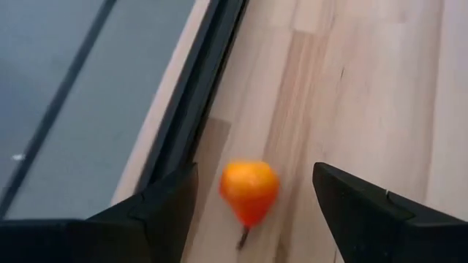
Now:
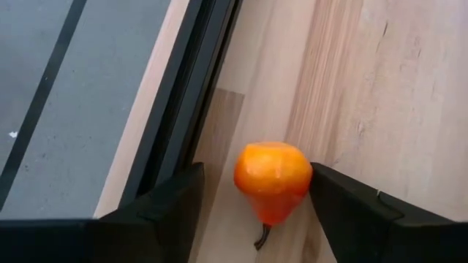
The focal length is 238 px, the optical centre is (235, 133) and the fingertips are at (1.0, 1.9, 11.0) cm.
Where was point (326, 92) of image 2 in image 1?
[296, 120]
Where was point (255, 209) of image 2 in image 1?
[237, 213]
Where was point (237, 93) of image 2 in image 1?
[225, 122]
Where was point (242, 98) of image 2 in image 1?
[229, 125]
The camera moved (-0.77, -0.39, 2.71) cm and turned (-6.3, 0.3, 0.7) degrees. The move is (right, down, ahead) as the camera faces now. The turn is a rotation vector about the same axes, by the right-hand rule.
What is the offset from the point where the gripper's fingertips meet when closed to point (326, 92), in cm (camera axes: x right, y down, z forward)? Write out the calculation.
Match in image 1: (296, 120)
Lens distortion: small
Without the rotation = (296, 120) rotated by (6.3, -0.3, -0.7) degrees = (295, 93)
Disparity in x = 295 - 326 = -31 px
Pixels from centre = 295 - 235 = 60 px
Depth = (focal length * move right - pixels from centre * move ahead) / disparity = (238 * (-0.77) - 60 * 2.71) / (-31) = (-183.26 - 162.6) / (-31) = -345.86 / (-31) = 11.2 cm
Right of the camera = (x - centre x) * depth / focal length = (326 - 235) * 11.2 / 238 = 4.3 cm
Down from the camera = (y - centre y) * depth / focal length = (92 - 133) * 11.2 / 238 = -1.9 cm
Offset = (right, down, depth) - fingertips = (4.3, -1.9, 11.2) - (1.0, 1.9, 11.0) = (3.3, -3.8, 0.2) cm
Would closing now pinch that exact spot? no
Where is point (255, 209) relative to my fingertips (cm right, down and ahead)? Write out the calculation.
Match in image 1: (237, 213)
Lens distortion: small
Without the rotation = (237, 213) rotated by (6.3, -0.3, -0.7) degrees = (237, 185)
Disparity in y = 185 - 209 = -24 px
Pixels from centre = 185 - 133 = 52 px
Depth = (focal length * move down - pixels from centre * move ahead) / disparity = (238 * (-0.39) - 52 * 2.71) / (-24) = (-92.82 - 140.92) / (-24) = -233.74 / (-24) = 9.7 cm
Right of the camera = (x - centre x) * depth / focal length = (255 - 235) * 9.7 / 238 = 0.8 cm
Down from the camera = (y - centre y) * depth / focal length = (209 - 133) * 9.7 / 238 = 3.1 cm
Offset = (right, down, depth) - fingertips = (0.8, 3.1, 9.7) - (1.0, 1.9, 11.0) = (-0.2, 1.2, -1.3) cm
Would closing now pinch that exact spot? yes
